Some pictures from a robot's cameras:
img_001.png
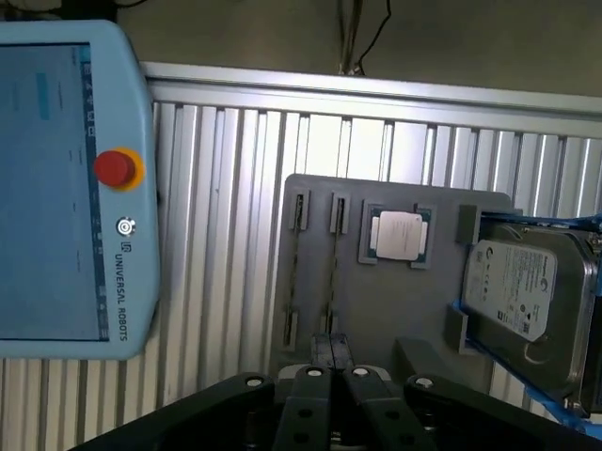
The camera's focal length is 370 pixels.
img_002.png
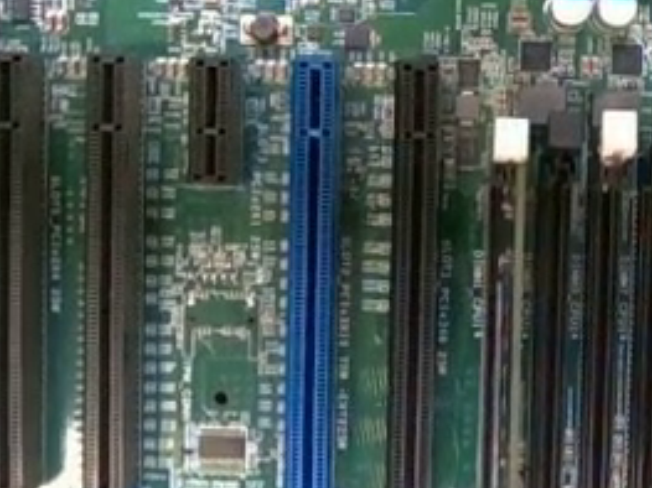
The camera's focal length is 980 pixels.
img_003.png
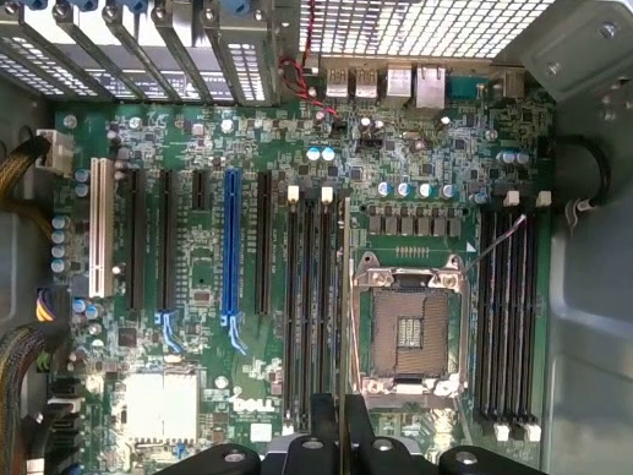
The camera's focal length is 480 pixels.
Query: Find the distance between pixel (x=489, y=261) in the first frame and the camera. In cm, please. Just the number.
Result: 29.4
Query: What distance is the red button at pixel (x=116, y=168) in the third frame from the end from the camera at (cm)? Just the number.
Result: 29.6
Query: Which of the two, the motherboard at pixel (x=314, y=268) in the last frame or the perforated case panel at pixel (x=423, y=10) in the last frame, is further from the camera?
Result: motherboard
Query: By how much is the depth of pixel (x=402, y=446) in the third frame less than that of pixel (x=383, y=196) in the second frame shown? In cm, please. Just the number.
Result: 9.3
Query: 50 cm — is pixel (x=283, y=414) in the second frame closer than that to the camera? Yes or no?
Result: Yes
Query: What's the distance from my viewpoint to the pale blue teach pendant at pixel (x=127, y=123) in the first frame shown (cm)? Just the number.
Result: 31.1
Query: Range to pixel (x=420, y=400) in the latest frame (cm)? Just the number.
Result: 30.8
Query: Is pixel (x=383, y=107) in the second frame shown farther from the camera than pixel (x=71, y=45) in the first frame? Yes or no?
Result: No
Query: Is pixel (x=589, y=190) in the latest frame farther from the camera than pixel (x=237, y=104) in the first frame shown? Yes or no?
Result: No
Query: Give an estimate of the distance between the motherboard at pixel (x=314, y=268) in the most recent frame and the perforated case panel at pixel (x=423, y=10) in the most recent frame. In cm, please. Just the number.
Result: 15.8
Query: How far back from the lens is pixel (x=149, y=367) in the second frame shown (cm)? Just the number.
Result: 20.9
